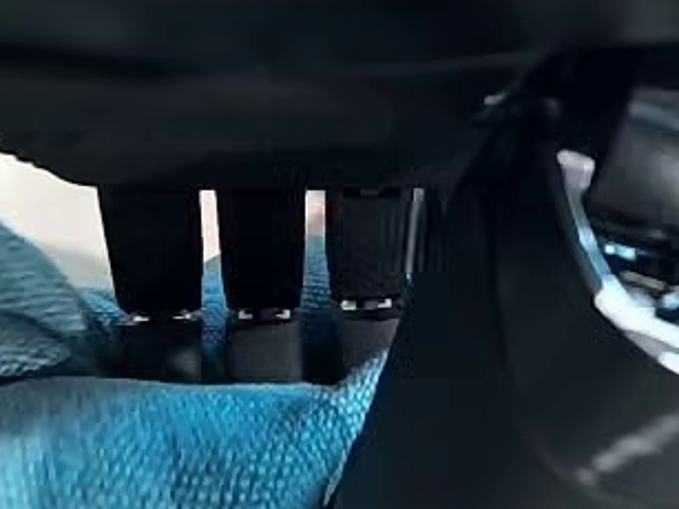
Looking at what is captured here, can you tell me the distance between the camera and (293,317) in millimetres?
128

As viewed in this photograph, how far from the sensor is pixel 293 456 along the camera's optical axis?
78 millimetres

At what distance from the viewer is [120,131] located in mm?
66

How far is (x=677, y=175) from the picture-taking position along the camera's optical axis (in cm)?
6.0

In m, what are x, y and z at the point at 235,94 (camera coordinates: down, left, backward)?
(-0.015, 0.010, -0.061)

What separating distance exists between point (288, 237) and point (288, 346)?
0.022 metres

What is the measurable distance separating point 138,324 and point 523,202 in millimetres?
79

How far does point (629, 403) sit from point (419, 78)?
0.108 feet

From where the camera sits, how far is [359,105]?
6.4 centimetres

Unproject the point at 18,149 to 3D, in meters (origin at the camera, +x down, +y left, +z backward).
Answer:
(-0.011, 0.034, -0.070)

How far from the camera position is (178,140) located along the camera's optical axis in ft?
0.226

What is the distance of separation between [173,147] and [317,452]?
0.127 feet

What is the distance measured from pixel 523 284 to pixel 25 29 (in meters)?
0.047

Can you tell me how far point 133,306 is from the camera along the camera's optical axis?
0.386 ft

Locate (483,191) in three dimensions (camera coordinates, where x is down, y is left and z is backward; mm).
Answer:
(-6, -14, -67)

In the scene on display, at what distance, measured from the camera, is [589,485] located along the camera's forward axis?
0.190 ft

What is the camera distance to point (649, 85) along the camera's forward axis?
2.37 inches
